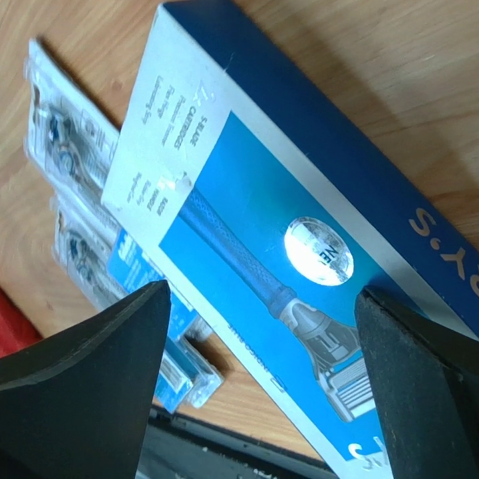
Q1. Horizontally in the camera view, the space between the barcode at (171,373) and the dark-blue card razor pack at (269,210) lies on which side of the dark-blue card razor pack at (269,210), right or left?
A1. left

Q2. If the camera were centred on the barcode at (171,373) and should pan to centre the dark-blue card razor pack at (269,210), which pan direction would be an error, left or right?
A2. left

